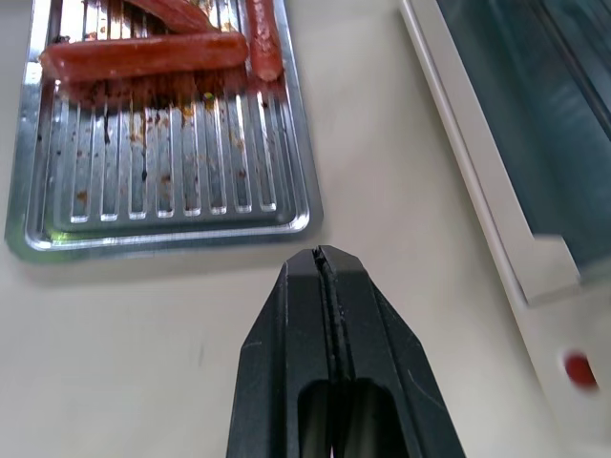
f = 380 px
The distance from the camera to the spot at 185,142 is 20.5 centimetres.
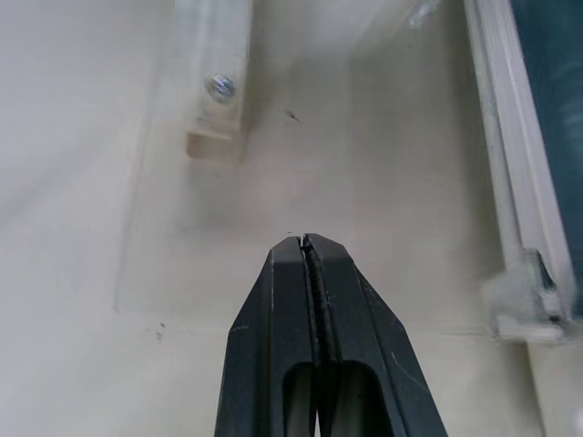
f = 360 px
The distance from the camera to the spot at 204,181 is 15.1 centimetres.
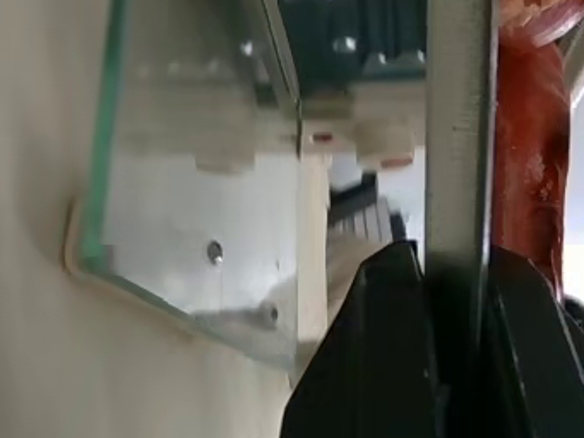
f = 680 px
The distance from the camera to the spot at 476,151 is 7.6 centimetres.
